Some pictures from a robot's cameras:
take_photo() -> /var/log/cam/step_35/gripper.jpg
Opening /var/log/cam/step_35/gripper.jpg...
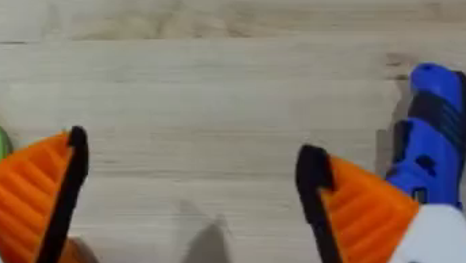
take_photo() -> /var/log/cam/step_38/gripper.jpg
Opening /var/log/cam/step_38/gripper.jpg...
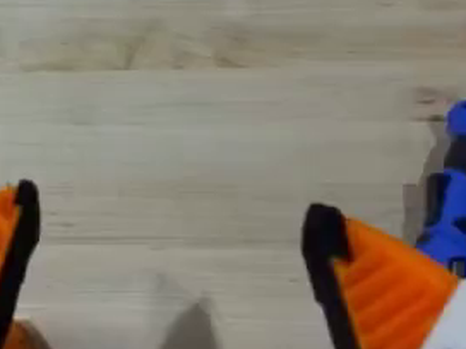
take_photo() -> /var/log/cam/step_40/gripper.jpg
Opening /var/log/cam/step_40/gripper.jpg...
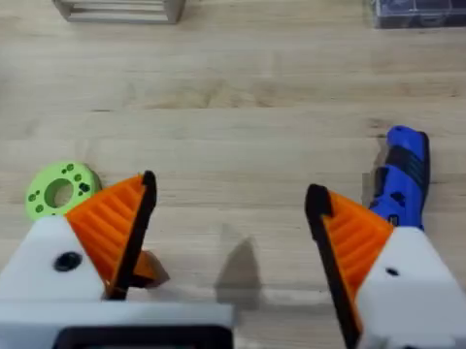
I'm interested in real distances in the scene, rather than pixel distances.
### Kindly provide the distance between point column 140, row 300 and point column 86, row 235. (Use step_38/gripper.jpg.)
2.3 in

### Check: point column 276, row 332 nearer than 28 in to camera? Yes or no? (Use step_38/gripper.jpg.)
Yes

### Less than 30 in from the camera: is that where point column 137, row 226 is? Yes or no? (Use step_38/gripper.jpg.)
Yes

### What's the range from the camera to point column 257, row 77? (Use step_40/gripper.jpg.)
18.9 in

